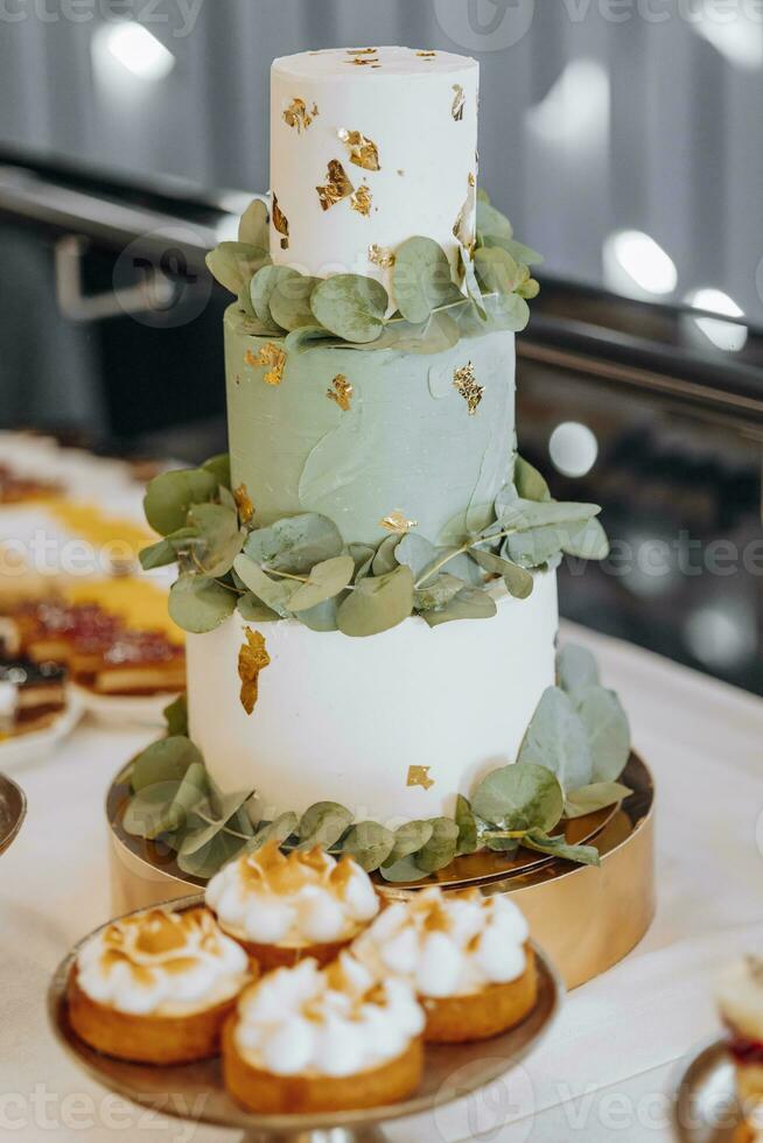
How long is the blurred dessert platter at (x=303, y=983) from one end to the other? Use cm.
20.8 cm.
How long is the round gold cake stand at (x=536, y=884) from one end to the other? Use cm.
29.3 cm.
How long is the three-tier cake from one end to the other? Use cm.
42.7 cm.
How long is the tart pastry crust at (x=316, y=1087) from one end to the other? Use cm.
8.0 cm.
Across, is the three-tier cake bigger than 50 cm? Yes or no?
No.
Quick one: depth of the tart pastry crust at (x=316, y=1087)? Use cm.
94.2 cm.
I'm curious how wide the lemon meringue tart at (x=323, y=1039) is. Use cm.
8.3 cm.
